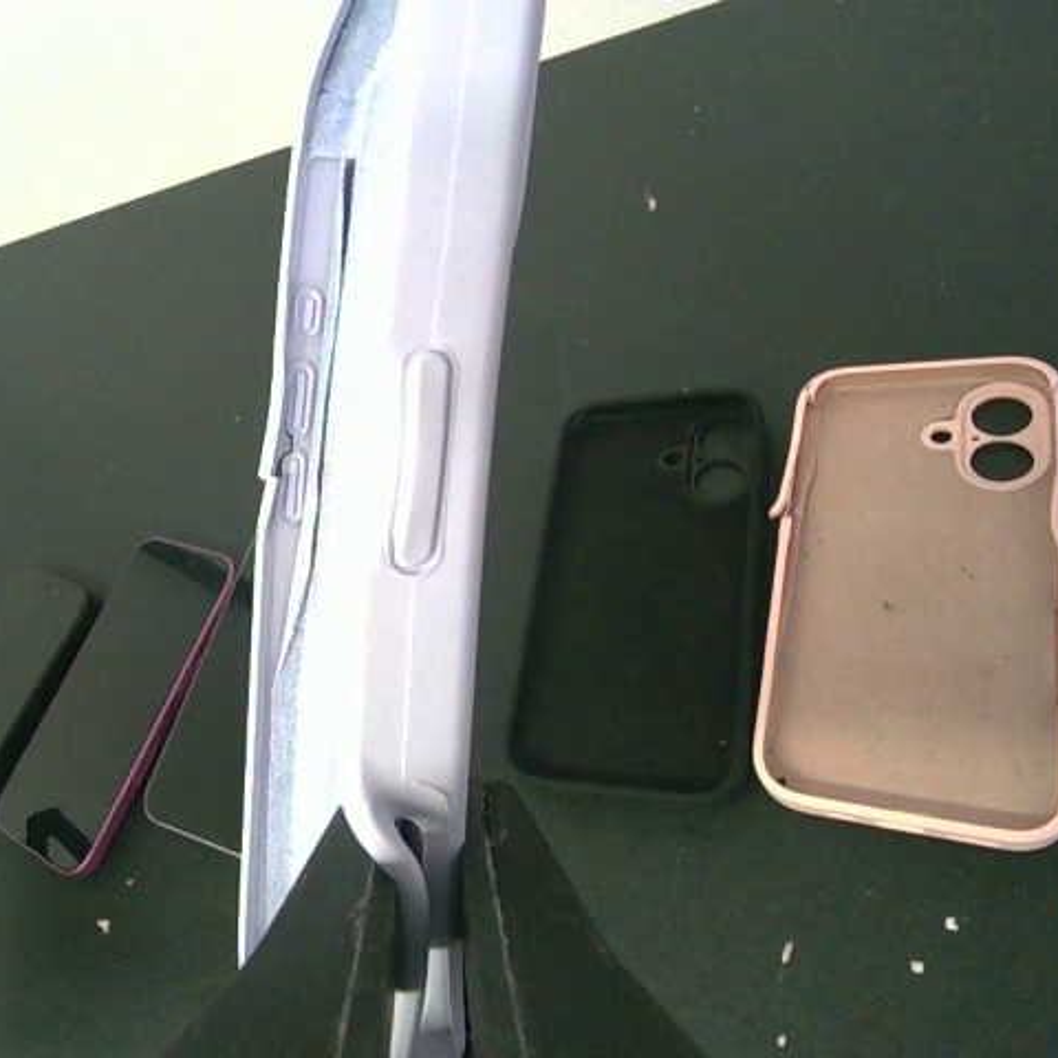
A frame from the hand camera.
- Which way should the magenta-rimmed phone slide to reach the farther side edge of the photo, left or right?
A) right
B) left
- A)
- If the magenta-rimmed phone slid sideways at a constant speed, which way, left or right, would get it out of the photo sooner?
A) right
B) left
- B)
